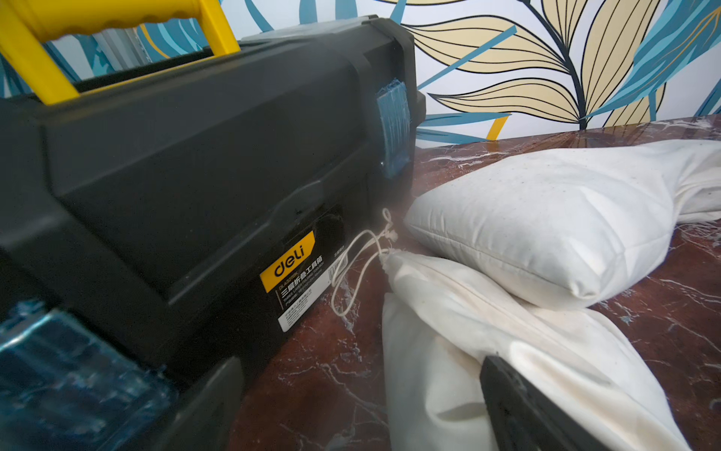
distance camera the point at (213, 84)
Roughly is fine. 5 inches
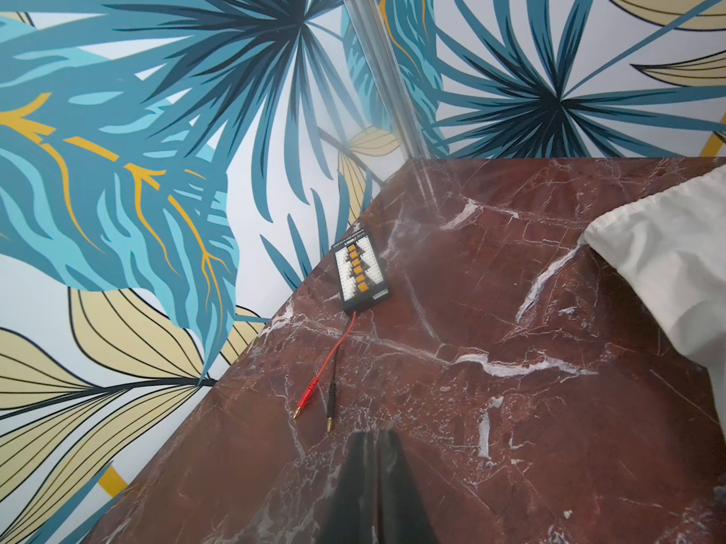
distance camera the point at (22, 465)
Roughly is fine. 13 inches
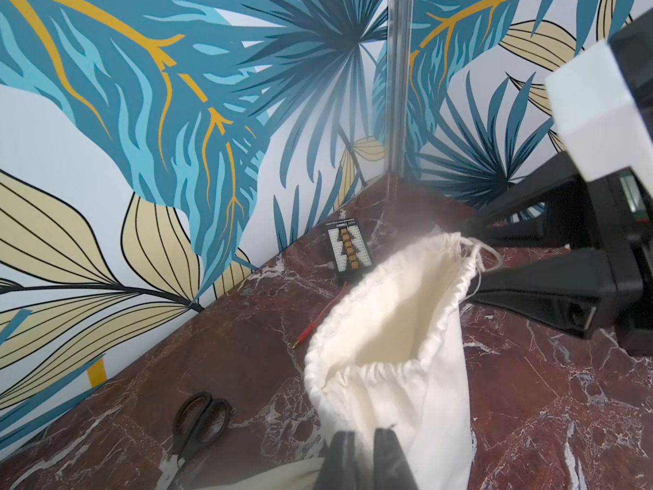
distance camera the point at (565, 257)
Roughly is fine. 6 inches
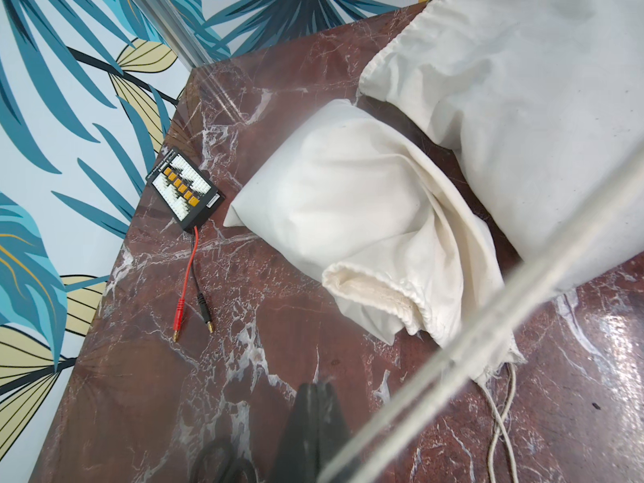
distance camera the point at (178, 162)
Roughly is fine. 16 inches
